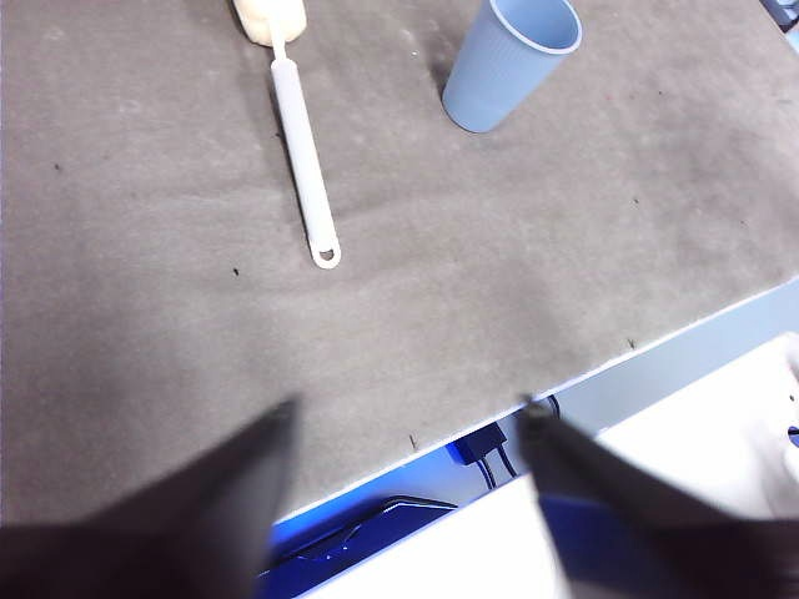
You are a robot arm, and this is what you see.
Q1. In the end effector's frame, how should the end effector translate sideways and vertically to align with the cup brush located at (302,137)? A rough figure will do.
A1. 8 centimetres left; 4 centimetres up

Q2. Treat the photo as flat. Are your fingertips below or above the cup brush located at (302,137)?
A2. below

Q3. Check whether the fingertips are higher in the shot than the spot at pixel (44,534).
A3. yes

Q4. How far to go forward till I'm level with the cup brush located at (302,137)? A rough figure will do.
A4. 32 centimetres

